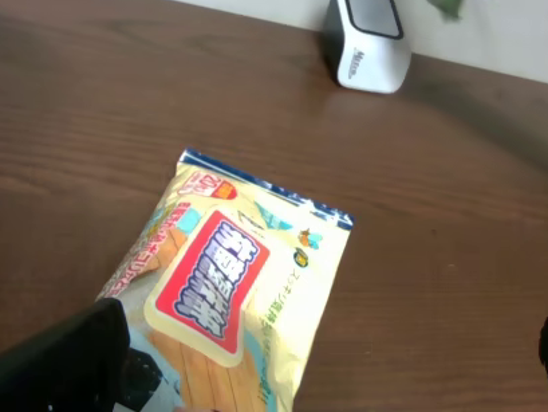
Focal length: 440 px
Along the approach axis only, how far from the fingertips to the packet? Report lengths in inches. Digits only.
4.1
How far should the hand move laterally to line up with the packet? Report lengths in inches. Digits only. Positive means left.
2.2
